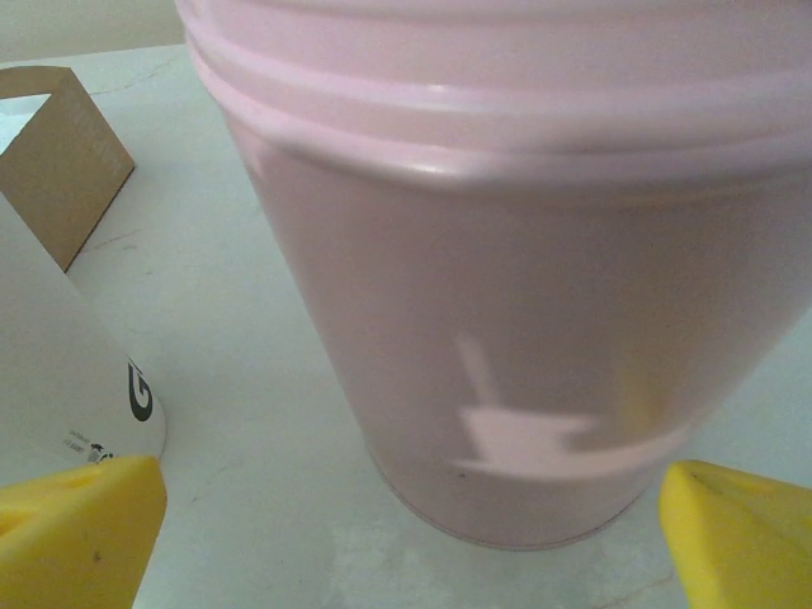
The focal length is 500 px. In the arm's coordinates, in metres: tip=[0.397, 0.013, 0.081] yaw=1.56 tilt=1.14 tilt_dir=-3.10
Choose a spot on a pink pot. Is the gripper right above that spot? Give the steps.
Pink pot: pixel (508, 279)
Going straight down, the gripper lands at: (433, 560)
Gap right in the image ≈ 0.016 m
Gap up in the image ≈ 0.003 m
Image right, in the arm's axes = (cos(yaw), sin(yaw)) = (cos(1.56), sin(1.56)) = (0.011, 1.000)
Image up, in the arm's axes = (-sin(yaw), cos(yaw)) = (-1.000, 0.011)
Move = gap right · image right + gap up · image up = 0.016 · (0.011, 1.000) + 0.003 · (-1.000, 0.011) = (-0.003, 0.016) m
New position = tip + move = (0.397, 0.013) + (-0.003, 0.016) = (0.394, 0.029) m
Length of the move = √((-0.003)² + 0.016²) = 0.016 m
Lined up (within 0.02 m)? 0.016 < 0.02, so yes
